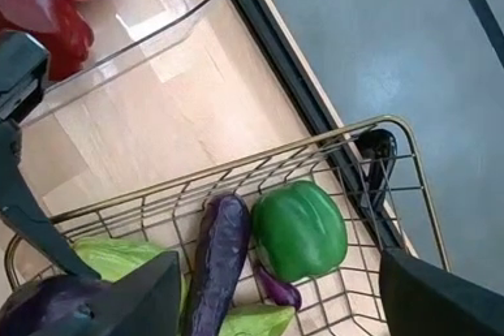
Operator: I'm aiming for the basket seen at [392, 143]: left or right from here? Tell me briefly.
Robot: I'd say right.
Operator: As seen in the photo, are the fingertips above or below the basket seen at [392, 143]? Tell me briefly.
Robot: The fingertips appear below the basket seen at [392, 143] in the photo.
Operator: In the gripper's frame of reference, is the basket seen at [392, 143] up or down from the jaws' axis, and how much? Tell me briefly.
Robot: Move the gripper 3.5 cm down.
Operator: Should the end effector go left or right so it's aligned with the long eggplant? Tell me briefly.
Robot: Hmm, left.
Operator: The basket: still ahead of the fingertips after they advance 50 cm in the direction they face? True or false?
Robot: false
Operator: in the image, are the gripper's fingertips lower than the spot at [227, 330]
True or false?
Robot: False.
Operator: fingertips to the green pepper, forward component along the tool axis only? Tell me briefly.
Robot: Around 21.4 cm to go.
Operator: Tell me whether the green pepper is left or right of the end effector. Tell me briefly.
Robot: Right.
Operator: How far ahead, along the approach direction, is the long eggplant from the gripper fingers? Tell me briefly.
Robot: 20.1 cm ahead.
